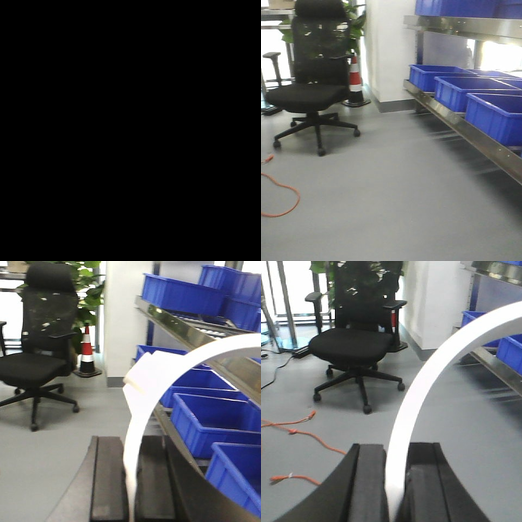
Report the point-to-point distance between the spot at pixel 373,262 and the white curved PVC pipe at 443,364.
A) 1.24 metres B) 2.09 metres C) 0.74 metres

B) 2.09 metres

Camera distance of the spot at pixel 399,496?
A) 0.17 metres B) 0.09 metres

B) 0.09 metres

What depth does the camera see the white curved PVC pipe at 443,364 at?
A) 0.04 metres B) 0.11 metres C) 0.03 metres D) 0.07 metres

B) 0.11 metres

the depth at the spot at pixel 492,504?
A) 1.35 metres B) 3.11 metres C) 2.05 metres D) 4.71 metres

A) 1.35 metres

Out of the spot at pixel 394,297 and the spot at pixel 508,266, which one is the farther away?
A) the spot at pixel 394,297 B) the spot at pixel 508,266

A) the spot at pixel 394,297

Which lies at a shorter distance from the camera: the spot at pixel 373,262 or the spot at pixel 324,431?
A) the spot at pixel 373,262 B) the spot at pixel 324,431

B) the spot at pixel 324,431

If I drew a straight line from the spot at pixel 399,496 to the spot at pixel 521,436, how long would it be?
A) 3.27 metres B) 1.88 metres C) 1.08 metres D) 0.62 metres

B) 1.88 metres

